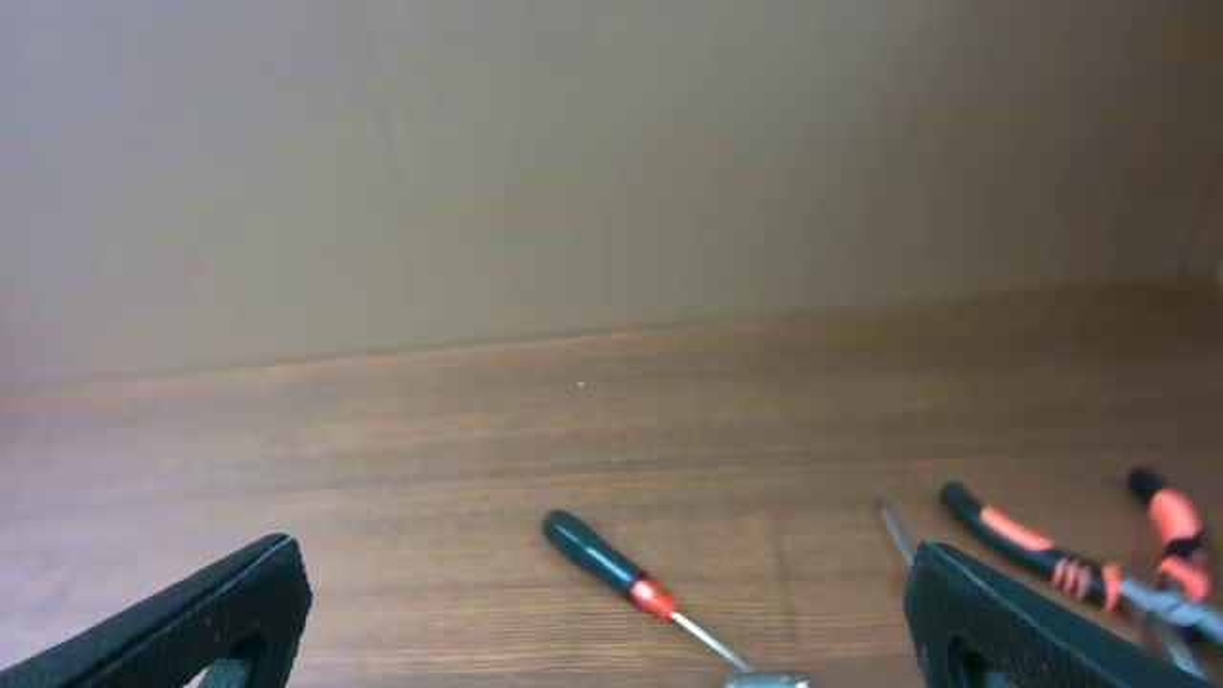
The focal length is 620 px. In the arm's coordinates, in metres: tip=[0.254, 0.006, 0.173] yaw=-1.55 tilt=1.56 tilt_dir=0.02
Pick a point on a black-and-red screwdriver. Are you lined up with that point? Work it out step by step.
Black-and-red screwdriver: at (612, 562)
Spot straight below the gripper: below the picture
Error right in the picture ≈ -0.019 m
Error up in the picture ≈ 0.177 m
Picture right, in the arm's axes = (cos(yaw), sin(yaw)) = (cos(-1.55), sin(-1.55)) = (0.021, -1.000)
Picture up, in the arm's axes = (-sin(yaw), cos(yaw)) = (1.000, 0.021)
Move = error right · picture right + error up · picture up = -0.019 · (0.021, -1.000) + 0.177 · (1.000, 0.021) = (0.177, 0.023) m
New position = tip + move = (0.254, 0.006) + (0.177, 0.023) = (0.431, 0.029) m
Distance to move = √(0.177² + 0.023²) = 0.178 m
Lined up (within 0.02 m)? 0.178 ≥ 0.02, so no
